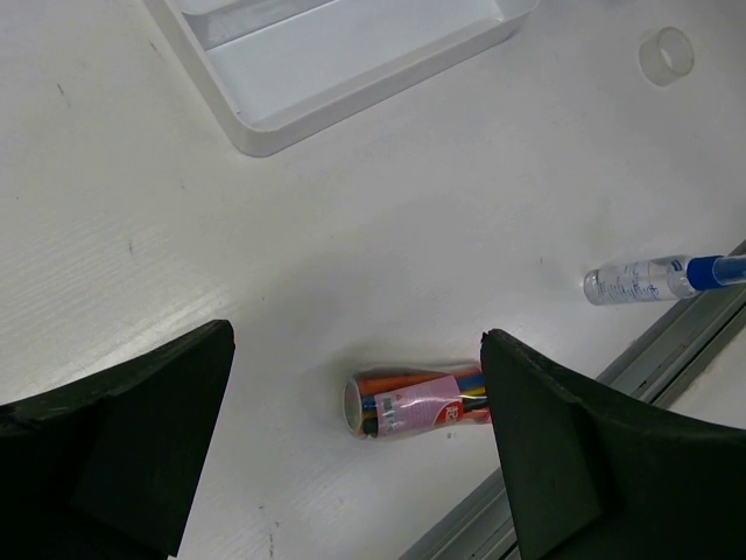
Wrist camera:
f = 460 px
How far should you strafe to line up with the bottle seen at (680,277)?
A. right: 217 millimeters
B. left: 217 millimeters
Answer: A
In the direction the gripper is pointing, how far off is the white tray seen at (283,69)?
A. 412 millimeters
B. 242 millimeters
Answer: B
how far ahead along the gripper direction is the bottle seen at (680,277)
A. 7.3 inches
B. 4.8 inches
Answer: B
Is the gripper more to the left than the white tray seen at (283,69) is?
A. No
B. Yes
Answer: A
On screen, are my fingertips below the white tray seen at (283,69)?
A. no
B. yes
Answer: B
